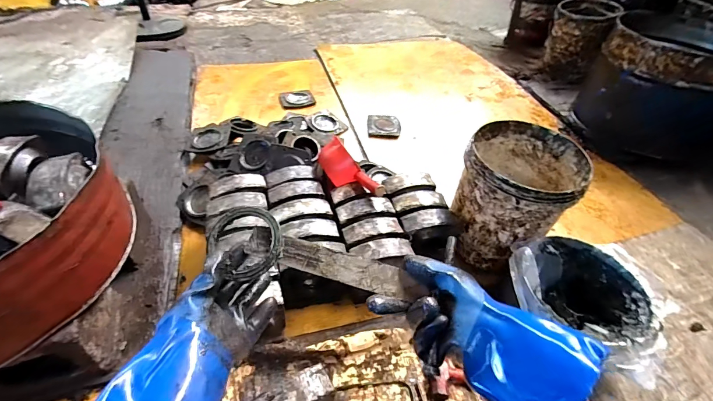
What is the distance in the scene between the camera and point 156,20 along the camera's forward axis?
1.94 metres

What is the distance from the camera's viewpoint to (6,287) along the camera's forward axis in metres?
0.54

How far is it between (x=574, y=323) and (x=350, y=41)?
70.17 inches

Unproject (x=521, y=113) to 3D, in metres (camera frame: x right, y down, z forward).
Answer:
(0.705, -0.369, 1.526)

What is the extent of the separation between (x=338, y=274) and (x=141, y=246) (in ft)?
2.51

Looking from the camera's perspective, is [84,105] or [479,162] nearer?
[479,162]

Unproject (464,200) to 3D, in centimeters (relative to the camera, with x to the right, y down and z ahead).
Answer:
(28.6, -0.1, 94.7)

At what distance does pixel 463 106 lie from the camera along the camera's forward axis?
5.251 ft

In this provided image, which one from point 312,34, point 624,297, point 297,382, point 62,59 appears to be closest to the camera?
point 297,382

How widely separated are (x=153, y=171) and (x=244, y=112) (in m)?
0.45

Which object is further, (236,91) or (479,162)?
(236,91)

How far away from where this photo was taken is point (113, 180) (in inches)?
28.91

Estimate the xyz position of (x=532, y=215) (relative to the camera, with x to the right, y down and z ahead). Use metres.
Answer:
(0.412, 0.035, 0.838)

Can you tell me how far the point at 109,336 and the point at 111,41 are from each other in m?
1.45

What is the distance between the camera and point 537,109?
5.070ft

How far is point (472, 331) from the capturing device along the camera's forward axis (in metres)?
0.35

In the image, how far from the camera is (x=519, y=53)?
6.313 ft

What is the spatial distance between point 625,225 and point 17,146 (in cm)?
155.7

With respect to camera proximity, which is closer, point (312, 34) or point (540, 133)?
point (540, 133)

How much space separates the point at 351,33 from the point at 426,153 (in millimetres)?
1146

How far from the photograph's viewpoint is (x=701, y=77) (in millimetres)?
1117

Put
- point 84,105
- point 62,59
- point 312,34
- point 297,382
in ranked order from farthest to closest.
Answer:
point 312,34 > point 62,59 > point 84,105 > point 297,382

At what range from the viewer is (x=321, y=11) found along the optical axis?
2346 millimetres
